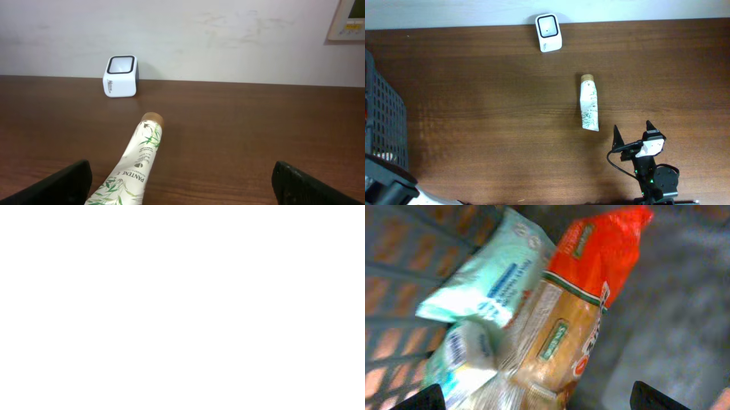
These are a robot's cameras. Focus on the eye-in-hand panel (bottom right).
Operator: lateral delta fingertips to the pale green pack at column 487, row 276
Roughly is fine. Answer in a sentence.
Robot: The lateral shift required before the jaws line up with the pale green pack at column 487, row 276 is 4 cm left.
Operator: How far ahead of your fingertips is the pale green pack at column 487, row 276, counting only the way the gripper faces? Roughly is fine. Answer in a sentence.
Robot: To be level with the pale green pack at column 487, row 276, the gripper must still advance 11 cm.
